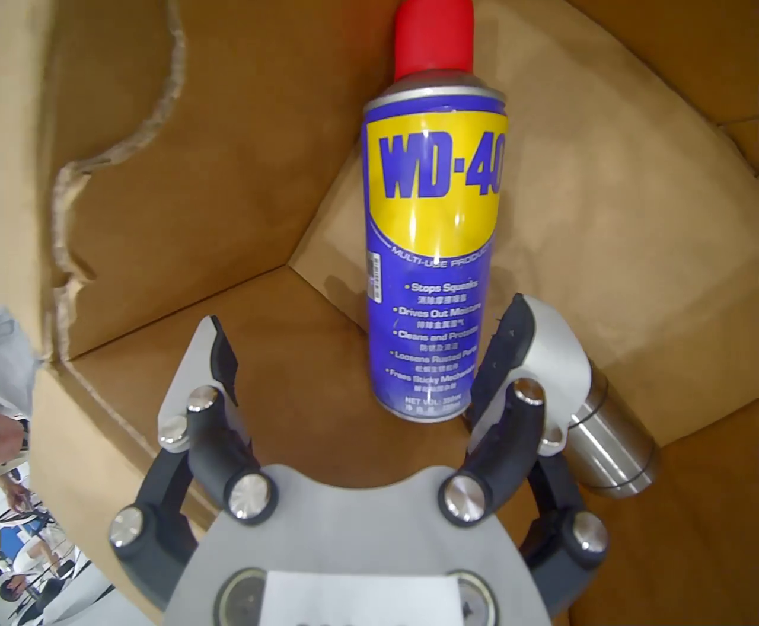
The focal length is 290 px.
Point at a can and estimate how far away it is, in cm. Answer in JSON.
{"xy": [436, 238], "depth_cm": 11.6}
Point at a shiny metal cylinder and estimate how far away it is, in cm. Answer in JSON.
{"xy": [609, 444], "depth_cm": 13.2}
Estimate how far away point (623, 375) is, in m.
0.162
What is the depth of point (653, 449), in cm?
13.7
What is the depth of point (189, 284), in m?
0.136
